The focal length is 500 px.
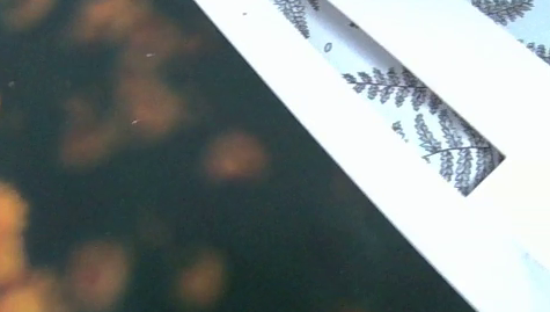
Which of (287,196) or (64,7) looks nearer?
(287,196)

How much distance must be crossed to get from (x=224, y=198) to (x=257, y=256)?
17mm

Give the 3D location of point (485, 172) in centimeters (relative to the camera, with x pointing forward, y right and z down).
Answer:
(12.8, 5.0, 0.4)

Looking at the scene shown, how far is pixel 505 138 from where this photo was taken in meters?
0.131

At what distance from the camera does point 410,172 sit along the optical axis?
0.417 ft

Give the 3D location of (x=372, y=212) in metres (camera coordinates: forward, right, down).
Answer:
(0.123, 0.022, 0.014)

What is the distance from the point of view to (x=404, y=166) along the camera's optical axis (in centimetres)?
12.8

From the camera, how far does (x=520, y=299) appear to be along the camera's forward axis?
11.6 cm

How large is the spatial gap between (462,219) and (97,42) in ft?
0.357

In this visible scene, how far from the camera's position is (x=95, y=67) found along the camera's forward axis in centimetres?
13.9

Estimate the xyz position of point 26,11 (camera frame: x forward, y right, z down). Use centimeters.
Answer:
(14.7, -7.7, -4.5)

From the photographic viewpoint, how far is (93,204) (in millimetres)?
123

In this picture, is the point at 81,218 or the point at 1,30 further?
the point at 1,30

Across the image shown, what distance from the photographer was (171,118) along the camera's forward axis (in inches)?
5.24

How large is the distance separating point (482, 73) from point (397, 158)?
0.033 metres

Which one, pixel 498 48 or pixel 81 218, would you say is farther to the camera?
pixel 498 48

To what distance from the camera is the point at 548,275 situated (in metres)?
0.118

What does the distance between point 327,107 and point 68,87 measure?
7.2 cm

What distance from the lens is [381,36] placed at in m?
0.141

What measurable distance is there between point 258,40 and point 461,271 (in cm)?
7.8

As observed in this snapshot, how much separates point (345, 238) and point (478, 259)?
1.17 inches
